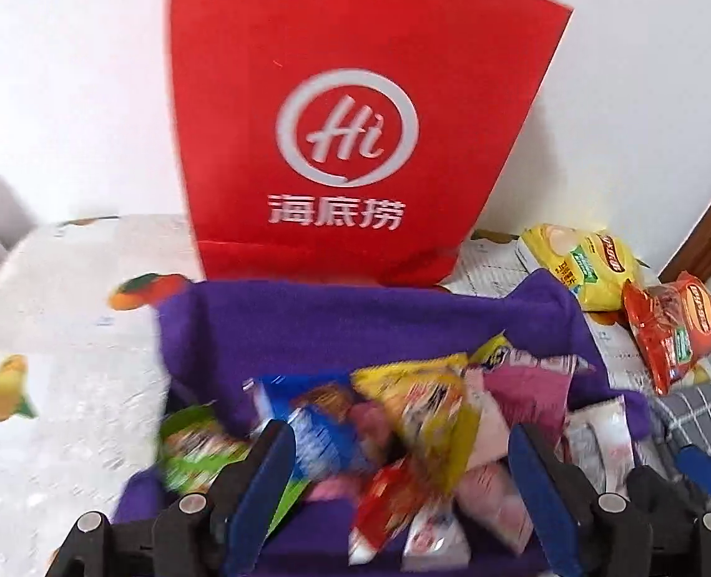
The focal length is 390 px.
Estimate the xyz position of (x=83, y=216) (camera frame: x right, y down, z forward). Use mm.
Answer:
(-327, -94, 368)

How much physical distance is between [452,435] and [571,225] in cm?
39.5

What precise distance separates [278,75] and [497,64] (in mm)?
124

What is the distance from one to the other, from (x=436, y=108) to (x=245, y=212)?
0.488 feet

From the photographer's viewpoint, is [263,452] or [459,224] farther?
[459,224]

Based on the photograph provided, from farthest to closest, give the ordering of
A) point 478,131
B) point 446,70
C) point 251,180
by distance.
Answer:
point 251,180, point 478,131, point 446,70

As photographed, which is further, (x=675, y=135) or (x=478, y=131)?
(x=675, y=135)

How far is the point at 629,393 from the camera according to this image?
9.44 inches

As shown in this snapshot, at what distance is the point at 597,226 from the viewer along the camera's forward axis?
0.45 m

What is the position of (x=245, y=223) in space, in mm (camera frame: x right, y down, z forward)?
(-83, -49, 275)

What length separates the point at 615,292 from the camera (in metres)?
0.35

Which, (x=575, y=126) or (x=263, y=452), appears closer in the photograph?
(x=263, y=452)

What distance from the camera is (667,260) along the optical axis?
499 millimetres

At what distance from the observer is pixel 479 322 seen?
0.30m

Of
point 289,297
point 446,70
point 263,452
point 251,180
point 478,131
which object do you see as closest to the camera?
point 263,452

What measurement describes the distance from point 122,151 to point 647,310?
56.9 cm

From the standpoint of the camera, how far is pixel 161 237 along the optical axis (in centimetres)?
36.1

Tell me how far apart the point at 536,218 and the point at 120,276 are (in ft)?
1.54

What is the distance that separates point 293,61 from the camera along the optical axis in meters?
0.18

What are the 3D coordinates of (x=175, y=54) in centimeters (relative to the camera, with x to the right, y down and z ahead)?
(-10.5, -13.3, 17.0)

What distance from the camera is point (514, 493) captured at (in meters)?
0.20

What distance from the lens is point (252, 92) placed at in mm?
195

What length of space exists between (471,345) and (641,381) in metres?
0.20
